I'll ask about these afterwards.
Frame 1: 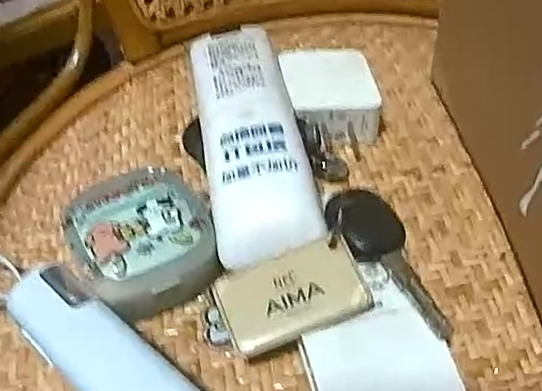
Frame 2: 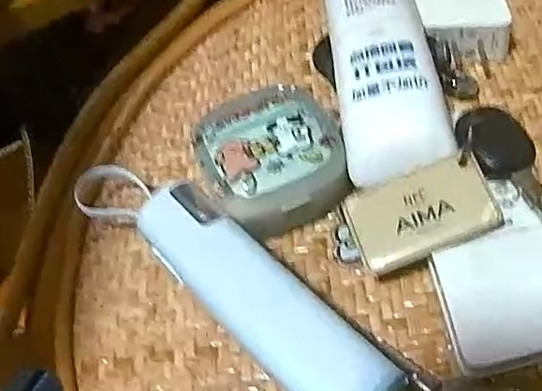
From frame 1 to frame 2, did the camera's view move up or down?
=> down
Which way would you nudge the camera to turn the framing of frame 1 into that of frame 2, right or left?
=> left
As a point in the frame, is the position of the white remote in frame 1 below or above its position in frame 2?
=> below
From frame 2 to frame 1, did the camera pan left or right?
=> right
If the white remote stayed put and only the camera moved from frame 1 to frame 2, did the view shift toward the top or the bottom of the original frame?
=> the bottom
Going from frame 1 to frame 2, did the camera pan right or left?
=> left
